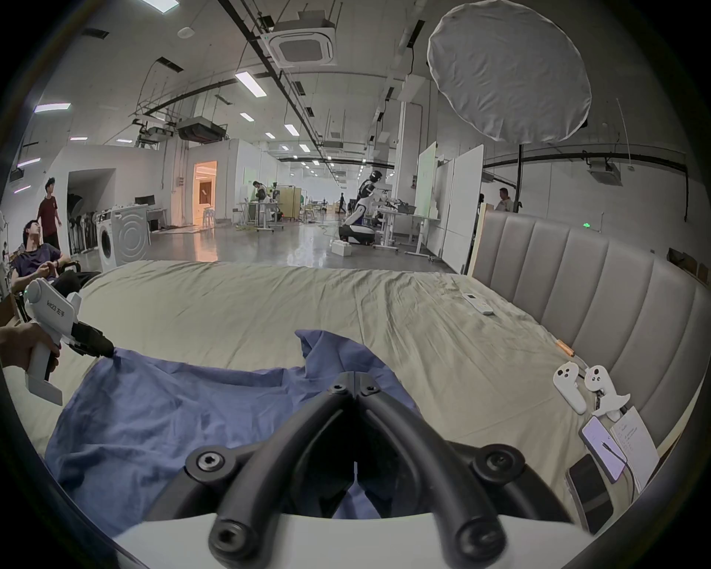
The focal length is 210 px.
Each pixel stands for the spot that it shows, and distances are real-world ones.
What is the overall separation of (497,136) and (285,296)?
1.283 metres

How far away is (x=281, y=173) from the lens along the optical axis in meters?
6.440

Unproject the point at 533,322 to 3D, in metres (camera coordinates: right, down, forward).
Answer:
(0.598, 0.126, 0.534)

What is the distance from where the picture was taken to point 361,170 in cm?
661.7

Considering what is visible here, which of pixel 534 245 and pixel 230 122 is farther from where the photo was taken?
pixel 230 122

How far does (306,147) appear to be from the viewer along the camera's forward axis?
6484 millimetres

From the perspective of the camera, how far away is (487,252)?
33.46 inches

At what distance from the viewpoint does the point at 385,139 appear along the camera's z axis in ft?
19.968

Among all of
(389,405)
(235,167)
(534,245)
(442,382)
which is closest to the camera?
(389,405)

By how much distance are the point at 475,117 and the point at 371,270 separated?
3.333ft

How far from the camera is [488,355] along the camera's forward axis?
40.4 centimetres

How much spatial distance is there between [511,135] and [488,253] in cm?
68.1

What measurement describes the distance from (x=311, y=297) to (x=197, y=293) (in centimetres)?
38.2

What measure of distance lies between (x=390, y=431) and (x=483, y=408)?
0.326 meters

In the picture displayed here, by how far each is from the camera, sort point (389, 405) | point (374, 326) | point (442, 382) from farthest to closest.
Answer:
point (374, 326)
point (442, 382)
point (389, 405)

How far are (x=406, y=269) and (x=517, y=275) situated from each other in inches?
86.26

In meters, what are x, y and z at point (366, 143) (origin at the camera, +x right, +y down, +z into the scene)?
(0.394, -5.101, 6.521)

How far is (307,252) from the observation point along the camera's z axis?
3.284m

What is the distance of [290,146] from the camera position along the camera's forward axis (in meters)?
6.403

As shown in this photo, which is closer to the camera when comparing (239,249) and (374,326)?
(374,326)

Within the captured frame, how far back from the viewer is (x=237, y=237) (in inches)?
165.54

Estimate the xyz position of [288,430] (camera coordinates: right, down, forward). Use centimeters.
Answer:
(-2.4, 5.1, 6.1)

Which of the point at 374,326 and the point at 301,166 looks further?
the point at 301,166
